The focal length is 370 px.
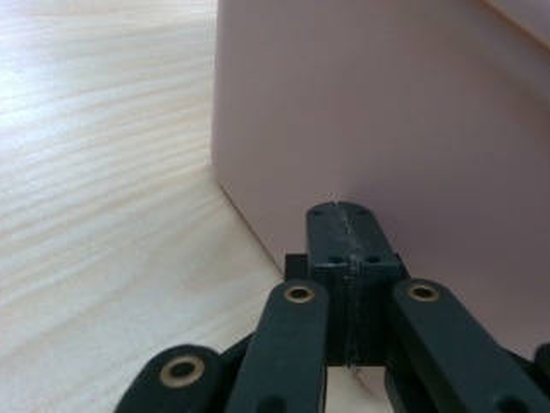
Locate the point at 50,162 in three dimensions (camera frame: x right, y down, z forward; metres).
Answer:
(-0.101, -0.020, 0.177)

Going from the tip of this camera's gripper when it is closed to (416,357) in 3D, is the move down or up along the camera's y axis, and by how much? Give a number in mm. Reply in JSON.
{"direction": "down", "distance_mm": 17}

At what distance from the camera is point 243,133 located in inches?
5.94

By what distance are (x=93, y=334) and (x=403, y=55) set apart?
13.5 cm

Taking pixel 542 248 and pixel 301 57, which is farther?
pixel 301 57

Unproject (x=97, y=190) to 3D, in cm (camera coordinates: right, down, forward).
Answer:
(-7.9, -0.7, 17.3)

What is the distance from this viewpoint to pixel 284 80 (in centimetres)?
10.5

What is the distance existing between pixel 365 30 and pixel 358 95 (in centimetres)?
1.4

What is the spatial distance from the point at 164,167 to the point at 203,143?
0.026 meters

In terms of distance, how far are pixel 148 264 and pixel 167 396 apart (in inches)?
4.41

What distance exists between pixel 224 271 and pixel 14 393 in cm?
7.8

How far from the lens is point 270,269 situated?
168 mm

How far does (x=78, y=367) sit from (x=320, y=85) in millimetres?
122

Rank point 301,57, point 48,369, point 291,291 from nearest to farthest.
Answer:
point 291,291, point 301,57, point 48,369

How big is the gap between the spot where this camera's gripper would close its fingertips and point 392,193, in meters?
0.027

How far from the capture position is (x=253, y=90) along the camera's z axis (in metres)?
0.126

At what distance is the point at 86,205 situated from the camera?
6.61 inches

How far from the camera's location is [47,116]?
0.629 ft

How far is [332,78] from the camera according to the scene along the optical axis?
89 millimetres

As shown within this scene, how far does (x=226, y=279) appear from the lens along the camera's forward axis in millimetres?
161

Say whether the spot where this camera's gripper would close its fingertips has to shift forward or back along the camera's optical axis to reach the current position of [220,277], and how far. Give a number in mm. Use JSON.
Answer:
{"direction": "forward", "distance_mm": 49}

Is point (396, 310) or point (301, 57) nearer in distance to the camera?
point (396, 310)

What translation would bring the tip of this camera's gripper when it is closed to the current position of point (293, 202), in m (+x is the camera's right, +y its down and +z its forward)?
(-0.013, -0.009, 0.026)

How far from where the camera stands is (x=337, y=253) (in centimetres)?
8.1

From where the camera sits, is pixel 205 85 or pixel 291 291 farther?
pixel 205 85

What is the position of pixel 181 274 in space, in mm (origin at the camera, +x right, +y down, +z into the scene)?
(-38, 28, 159)

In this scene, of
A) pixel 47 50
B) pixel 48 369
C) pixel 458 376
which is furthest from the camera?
pixel 47 50
